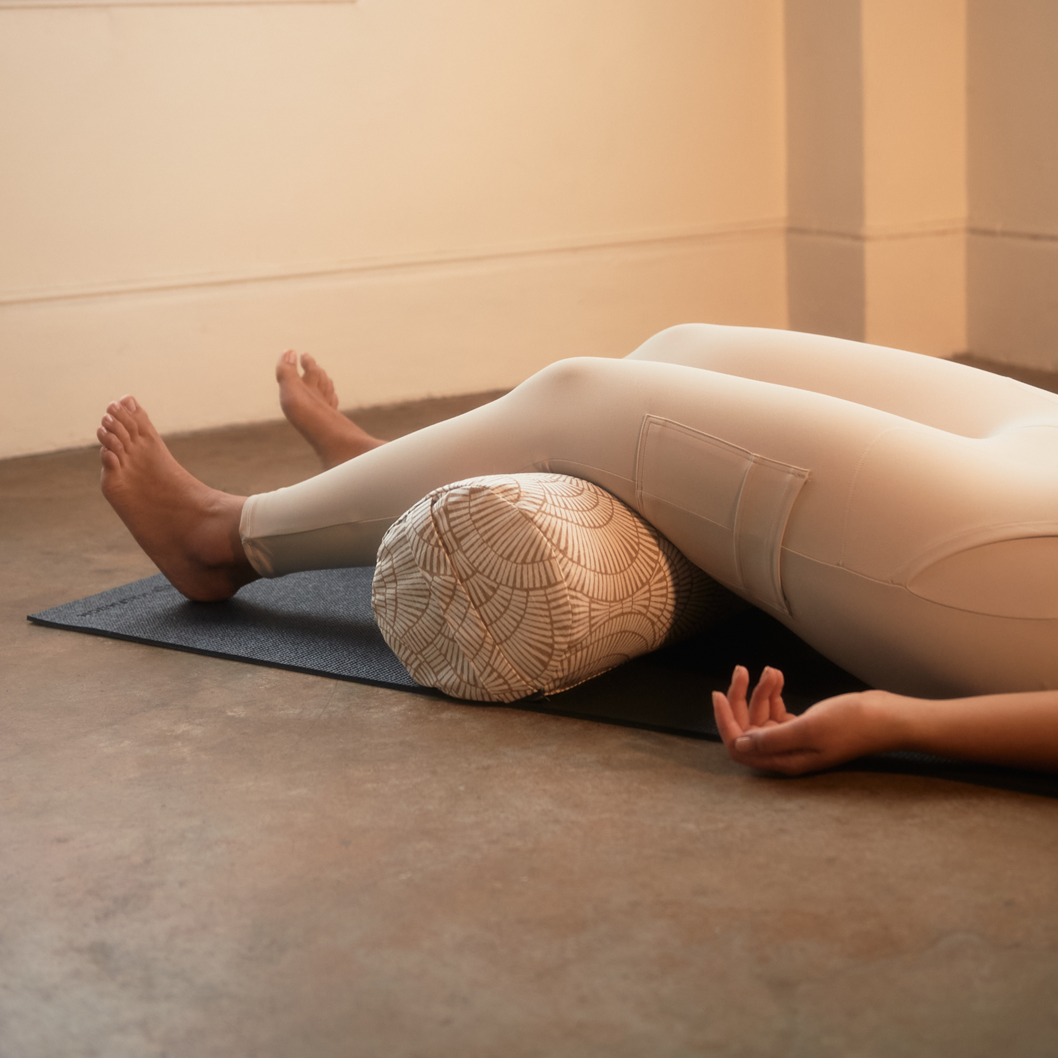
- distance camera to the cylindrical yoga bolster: 6 feet
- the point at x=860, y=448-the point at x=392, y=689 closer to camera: the point at x=860, y=448
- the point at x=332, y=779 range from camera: 6 feet
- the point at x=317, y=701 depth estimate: 7 feet
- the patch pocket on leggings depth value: 6 feet
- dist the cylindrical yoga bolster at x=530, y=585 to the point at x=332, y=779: 1 foot
